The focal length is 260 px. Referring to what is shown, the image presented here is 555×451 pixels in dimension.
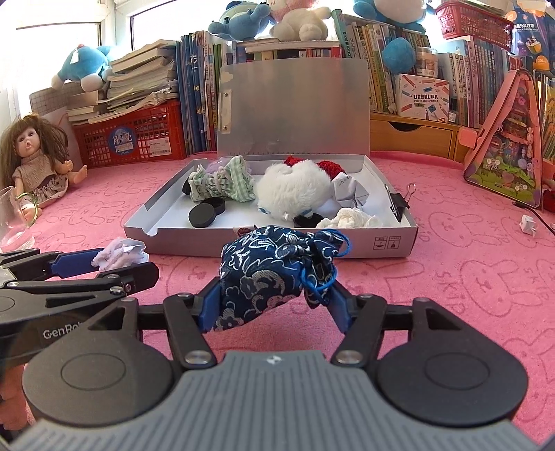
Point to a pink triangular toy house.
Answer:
(506, 153)

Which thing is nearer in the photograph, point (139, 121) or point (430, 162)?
point (430, 162)

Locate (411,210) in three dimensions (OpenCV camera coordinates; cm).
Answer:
(18.4, -1.4, 31.5)

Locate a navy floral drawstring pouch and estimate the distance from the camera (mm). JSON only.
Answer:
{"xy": [274, 267], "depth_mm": 120}

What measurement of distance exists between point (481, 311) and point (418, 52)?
526 millimetres

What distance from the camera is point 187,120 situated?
536 mm

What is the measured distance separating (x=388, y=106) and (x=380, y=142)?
103 millimetres

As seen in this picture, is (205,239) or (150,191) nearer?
(205,239)

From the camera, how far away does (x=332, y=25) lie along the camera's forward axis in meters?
0.461

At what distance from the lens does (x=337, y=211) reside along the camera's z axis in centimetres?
29.1

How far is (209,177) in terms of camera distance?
34.4 centimetres

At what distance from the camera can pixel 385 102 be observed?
51.3 centimetres

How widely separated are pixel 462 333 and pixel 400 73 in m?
0.563

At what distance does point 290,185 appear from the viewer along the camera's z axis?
0.927ft

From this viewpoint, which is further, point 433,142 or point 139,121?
point 139,121

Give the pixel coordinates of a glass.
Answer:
(12, 222)

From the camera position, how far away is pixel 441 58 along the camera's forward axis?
15.69 inches

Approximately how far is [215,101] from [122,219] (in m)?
0.340

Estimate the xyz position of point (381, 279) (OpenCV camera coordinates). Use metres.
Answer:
(0.095, 0.052, 0.213)

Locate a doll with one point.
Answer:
(38, 167)

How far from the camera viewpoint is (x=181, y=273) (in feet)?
0.761
